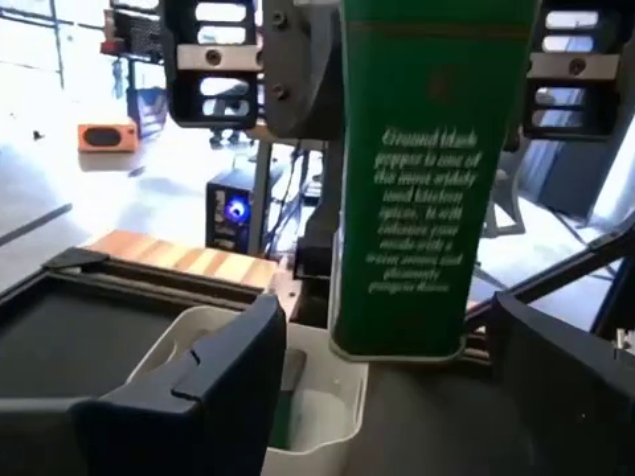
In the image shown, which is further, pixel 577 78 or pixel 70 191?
pixel 70 191

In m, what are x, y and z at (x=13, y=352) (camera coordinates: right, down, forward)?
(-0.330, 0.125, 0.484)

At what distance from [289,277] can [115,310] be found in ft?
0.753

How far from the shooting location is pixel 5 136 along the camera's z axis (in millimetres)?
3782

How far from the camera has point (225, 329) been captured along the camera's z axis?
0.273 feet

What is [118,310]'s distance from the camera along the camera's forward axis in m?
0.574

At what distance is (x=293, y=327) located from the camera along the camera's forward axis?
0.444 m

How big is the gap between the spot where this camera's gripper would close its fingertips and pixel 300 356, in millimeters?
322

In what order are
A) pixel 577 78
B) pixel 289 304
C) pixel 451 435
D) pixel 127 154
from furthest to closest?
pixel 127 154 > pixel 289 304 > pixel 451 435 > pixel 577 78

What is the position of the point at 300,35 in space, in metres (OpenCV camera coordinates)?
(-0.006, -0.077, 0.163)

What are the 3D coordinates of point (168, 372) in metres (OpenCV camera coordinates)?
(-0.023, 0.021, 0.067)

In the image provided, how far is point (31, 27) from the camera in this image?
381.5 cm

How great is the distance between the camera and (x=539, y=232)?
3128mm

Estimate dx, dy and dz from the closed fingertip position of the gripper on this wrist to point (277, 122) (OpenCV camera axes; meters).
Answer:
(-0.033, -0.067, 0.067)

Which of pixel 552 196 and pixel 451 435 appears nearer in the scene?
pixel 451 435

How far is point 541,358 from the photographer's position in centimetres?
7.7

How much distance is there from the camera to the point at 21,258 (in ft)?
7.343

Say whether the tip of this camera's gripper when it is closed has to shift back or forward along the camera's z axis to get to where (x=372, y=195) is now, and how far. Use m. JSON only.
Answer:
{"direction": "back", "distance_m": 0.020}

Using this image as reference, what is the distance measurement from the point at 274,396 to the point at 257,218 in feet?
6.842

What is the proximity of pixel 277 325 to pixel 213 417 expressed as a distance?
0.031 meters

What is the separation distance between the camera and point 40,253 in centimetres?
229.8

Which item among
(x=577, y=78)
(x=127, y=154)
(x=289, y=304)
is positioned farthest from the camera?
(x=127, y=154)

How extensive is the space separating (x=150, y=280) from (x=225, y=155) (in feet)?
10.561

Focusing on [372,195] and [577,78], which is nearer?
[372,195]

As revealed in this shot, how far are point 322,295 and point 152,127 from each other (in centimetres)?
396.3

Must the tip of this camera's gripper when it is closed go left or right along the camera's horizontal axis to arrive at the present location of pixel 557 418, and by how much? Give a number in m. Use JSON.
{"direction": "right", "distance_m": 0.025}
